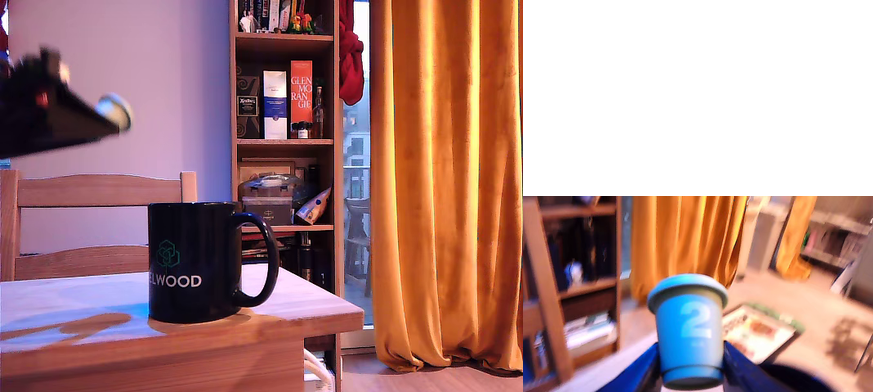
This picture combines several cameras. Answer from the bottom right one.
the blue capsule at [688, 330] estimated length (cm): 4.7
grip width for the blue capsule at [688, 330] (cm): 2.6
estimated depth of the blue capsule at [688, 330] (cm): 11.2
